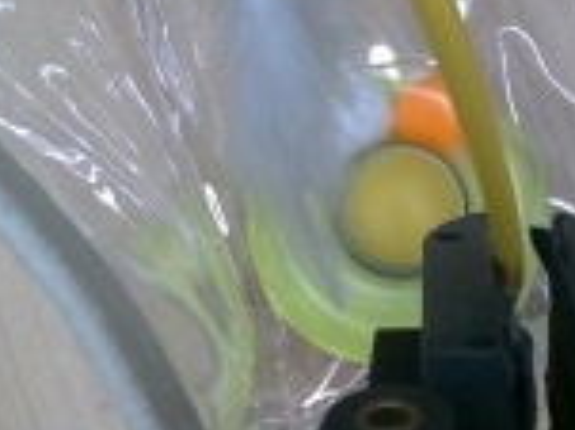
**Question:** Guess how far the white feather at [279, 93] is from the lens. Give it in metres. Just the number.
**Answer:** 0.280

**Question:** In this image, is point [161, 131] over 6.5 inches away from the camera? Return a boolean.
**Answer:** true

